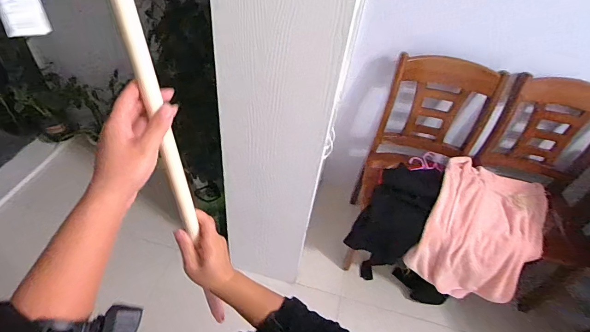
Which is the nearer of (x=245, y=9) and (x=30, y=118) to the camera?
(x=245, y=9)

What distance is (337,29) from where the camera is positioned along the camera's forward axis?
70.1cm

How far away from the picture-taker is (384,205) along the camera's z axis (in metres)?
1.30

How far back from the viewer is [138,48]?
334 mm

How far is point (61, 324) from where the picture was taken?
0.878 ft

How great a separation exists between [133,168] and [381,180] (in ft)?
3.56

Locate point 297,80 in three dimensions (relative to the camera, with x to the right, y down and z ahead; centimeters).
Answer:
(0.6, -20.6, 81.8)

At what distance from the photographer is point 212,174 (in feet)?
4.70

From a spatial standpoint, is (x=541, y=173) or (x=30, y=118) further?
(x=30, y=118)

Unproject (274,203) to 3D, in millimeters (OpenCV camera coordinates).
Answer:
(-73, 128, 1174)

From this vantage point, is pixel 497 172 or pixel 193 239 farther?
pixel 497 172

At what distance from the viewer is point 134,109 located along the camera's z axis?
0.36m

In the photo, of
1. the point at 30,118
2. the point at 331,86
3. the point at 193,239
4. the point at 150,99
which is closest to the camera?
the point at 150,99

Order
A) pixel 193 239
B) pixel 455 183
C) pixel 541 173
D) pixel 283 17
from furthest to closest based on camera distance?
pixel 541 173 > pixel 455 183 > pixel 283 17 > pixel 193 239

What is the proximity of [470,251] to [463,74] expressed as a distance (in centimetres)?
64.7

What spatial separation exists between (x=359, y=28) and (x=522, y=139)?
2.552 feet

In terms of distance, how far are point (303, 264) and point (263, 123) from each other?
0.76 meters

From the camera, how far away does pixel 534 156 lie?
134.8 cm

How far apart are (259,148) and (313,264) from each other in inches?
27.82

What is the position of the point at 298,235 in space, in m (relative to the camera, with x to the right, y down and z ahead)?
(0.013, 0.255, 1.247)

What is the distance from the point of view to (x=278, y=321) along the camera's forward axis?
0.49 metres

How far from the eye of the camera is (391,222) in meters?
1.32

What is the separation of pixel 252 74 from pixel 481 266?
99.5cm
